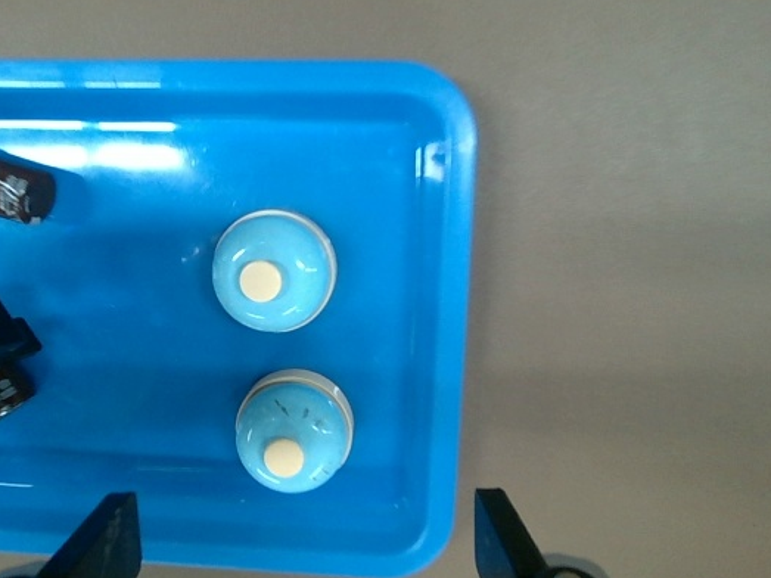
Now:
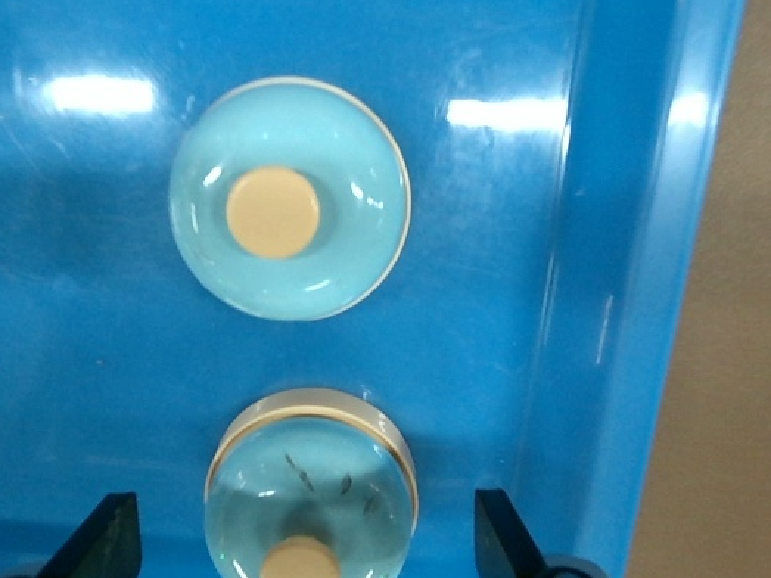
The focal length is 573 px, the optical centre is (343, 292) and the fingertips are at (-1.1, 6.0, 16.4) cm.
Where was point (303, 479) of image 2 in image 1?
[283, 411]
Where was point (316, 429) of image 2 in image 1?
[290, 388]
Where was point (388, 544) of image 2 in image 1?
[330, 443]
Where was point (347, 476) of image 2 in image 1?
[306, 409]
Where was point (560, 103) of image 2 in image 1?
[408, 209]
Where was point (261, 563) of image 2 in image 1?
[264, 452]
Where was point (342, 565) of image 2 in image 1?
[306, 454]
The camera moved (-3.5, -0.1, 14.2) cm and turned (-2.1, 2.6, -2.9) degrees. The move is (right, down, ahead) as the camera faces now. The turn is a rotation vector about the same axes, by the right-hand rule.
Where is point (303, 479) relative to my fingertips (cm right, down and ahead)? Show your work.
In image 1: (283, 411)
Lens distortion: small
With the camera's turn undone = (283, 411) rotated by (2.1, -2.6, 2.9) degrees = (252, 386)
Shift in y = 386 - 479 = -93 px
Pixels from centre = 386 - 292 = 94 px
Depth = (focal length × move down - pixels from centre × move ahead) / shift = (573 × (-0.1) - 94 × 14.2) / (-93) = (-57.3 - 1334.8) / (-93) = -1392.1 / (-93) = 15.0 cm
Right of the camera = (x - centre x) × depth / focal length = (303 - 343) × 15.0 / 573 = -1.0 cm
Down from the camera = (y - centre y) × depth / focal length = (479 - 292) × 15.0 / 573 = 4.9 cm
From the fingertips = (right, down, depth) - fingertips = (-1.0, 4.9, 15.0) - (-1.1, 6.0, 16.4) = (0.1, -1.1, -1.4) cm
If I closed now, would that point be between the fingertips? maybe
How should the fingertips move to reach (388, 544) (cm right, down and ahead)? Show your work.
In image 1: (330, 443)
Lens distortion: small
With the camera's turn undone = (330, 443) rotated by (2.1, -2.6, 2.9) degrees = (297, 420)
Shift in y = 420 - 544 = -124 px
Pixels from centre = 420 - 292 = 128 px
Depth = (focal length × move down - pixels from centre × move ahead) / shift = (573 × (-0.1) - 128 × 14.2) / (-124) = (-57.3 - 1817.6) / (-124) = -1874.9 / (-124) = 15.1 cm
Right of the camera = (x - centre x) × depth / focal length = (388 - 343) × 15.1 / 573 = 1.2 cm
Down from the camera = (y - centre y) × depth / focal length = (544 - 292) × 15.1 / 573 = 6.6 cm
From the fingertips = (right, down, depth) - fingertips = (1.2, 6.6, 15.1) - (-1.1, 6.0, 16.4) = (2.3, 0.6, -1.3) cm
If I closed now, would that point be between the fingertips? maybe
